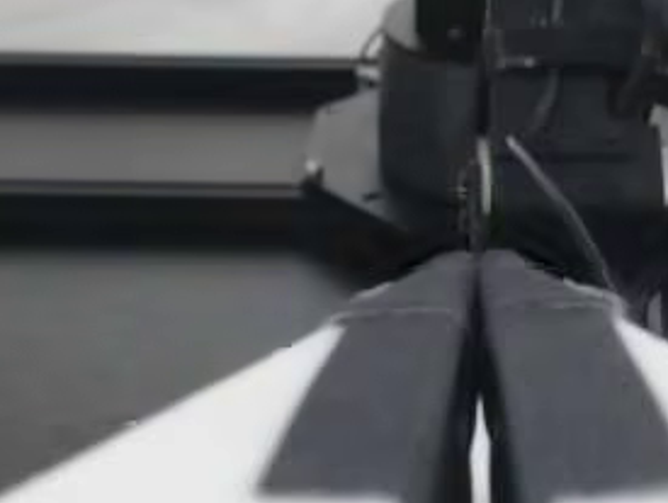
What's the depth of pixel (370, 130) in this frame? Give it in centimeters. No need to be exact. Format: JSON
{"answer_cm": 74}
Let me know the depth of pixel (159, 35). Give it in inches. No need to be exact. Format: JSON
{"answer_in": 34}
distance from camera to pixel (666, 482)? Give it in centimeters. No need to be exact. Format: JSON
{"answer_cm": 7}
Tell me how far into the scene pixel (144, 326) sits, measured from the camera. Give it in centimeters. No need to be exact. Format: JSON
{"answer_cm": 64}
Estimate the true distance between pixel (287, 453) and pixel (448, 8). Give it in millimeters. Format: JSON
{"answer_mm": 586}
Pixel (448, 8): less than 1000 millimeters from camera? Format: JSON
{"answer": true}
